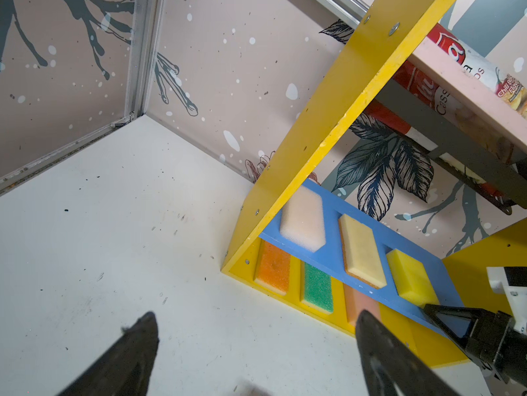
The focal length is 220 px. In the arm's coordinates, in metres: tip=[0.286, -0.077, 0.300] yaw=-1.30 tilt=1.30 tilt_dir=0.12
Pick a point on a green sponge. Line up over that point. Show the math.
Green sponge: at (317, 297)
Spot straight below the gripper: below the picture
Error right in the picture ≈ 0.283 m
Error up in the picture ≈ 0.154 m
Picture right, in the arm's axes = (cos(yaw), sin(yaw)) = (cos(-1.30), sin(-1.30)) = (0.267, -0.964)
Picture up, in the arm's axes = (-sin(yaw), cos(yaw)) = (0.964, 0.267)
Move = error right × picture right + error up × picture up = 0.283 × (0.267, -0.964) + 0.154 × (0.964, 0.267) = (0.224, -0.232) m
New position = tip + move = (0.286, -0.077) + (0.224, -0.232) = (0.510, -0.309) m
Distance to move = √(0.224² + (-0.232)²) = 0.322 m
Lined up to begin with (within 0.02 m)? 0.322 ≥ 0.02, so no
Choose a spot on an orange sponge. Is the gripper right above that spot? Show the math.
Orange sponge: at (273, 260)
Spot straight below the gripper: below the picture
Error right in the picture ≈ 0.182 m
Error up in the picture ≈ 0.206 m
Picture right, in the arm's axes = (cos(yaw), sin(yaw)) = (cos(-1.30), sin(-1.30)) = (0.267, -0.964)
Picture up, in the arm's axes = (-sin(yaw), cos(yaw)) = (0.964, 0.267)
Move = error right × picture right + error up × picture up = 0.182 × (0.267, -0.964) + 0.206 × (0.964, 0.267) = (0.247, -0.120) m
New position = tip + move = (0.286, -0.077) + (0.247, -0.120) = (0.533, -0.197) m
Distance to move = √(0.247² + (-0.120)²) = 0.275 m
Lined up (within 0.02 m)? 0.275 ≥ 0.02, so no
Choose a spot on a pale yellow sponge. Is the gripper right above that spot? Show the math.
Pale yellow sponge: at (363, 264)
Spot straight below the gripper: below the picture
Error right in the picture ≈ 0.274 m
Error up in the picture ≈ 0.155 m
Picture right, in the arm's axes = (cos(yaw), sin(yaw)) = (cos(-1.30), sin(-1.30)) = (0.267, -0.964)
Picture up, in the arm's axes = (-sin(yaw), cos(yaw)) = (0.964, 0.267)
Move = error right × picture right + error up × picture up = 0.274 × (0.267, -0.964) + 0.155 × (0.964, 0.267) = (0.223, -0.223) m
New position = tip + move = (0.286, -0.077) + (0.223, -0.223) = (0.509, -0.300) m
Distance to move = √(0.223² + (-0.223)²) = 0.315 m
Lined up (within 0.02 m)? 0.315 ≥ 0.02, so no
